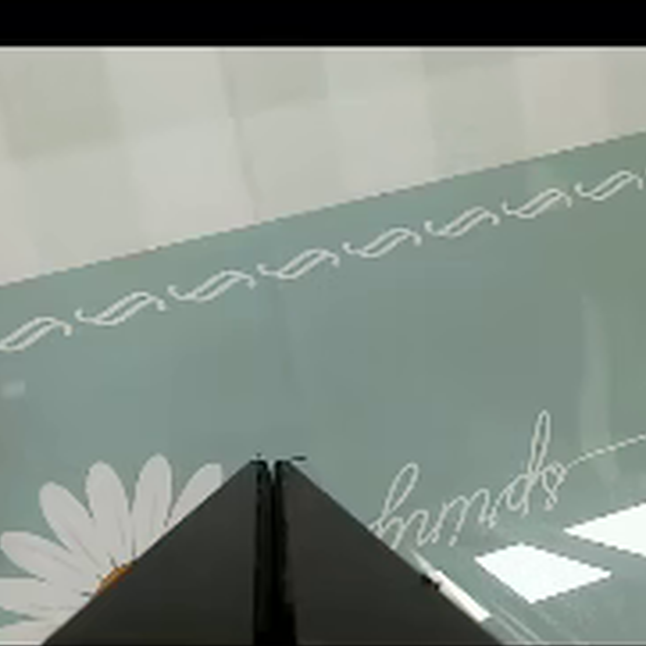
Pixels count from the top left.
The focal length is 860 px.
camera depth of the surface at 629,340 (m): 0.385
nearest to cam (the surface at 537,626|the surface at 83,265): surface at 83,265
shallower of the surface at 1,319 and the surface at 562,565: surface at 1,319
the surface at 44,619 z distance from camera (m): 0.310
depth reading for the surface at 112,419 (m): 0.311
